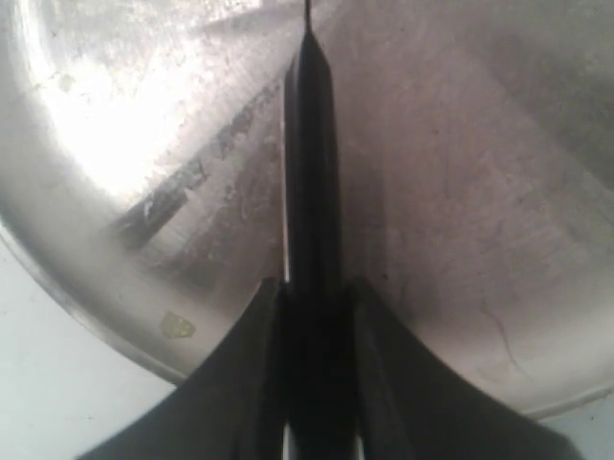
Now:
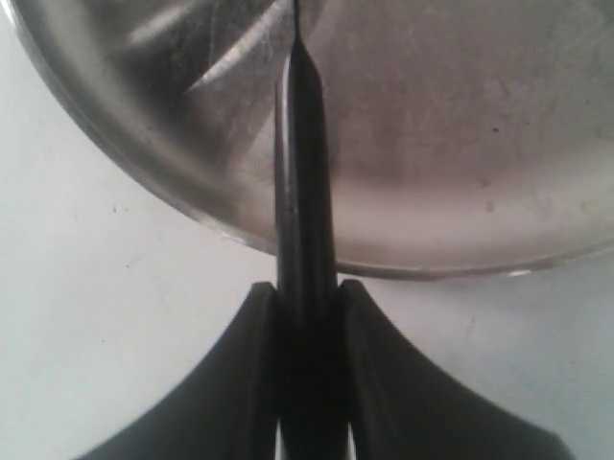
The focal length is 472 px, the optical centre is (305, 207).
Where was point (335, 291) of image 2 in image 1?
on the gripper
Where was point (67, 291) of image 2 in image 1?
out of view
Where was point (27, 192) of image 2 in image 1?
out of view
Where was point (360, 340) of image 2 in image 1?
on the gripper
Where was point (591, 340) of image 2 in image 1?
out of view
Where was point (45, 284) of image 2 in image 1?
out of view
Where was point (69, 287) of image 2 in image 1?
out of view
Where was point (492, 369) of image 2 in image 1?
out of view
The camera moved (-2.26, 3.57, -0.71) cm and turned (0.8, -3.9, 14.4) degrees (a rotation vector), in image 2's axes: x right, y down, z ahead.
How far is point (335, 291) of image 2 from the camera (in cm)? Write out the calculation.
Match in image 1: it moves with the camera, so can't triangulate
Depth: about 11.0 cm
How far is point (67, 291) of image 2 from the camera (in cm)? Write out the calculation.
Match in image 1: out of view, so can't triangulate
Depth: about 17.6 cm
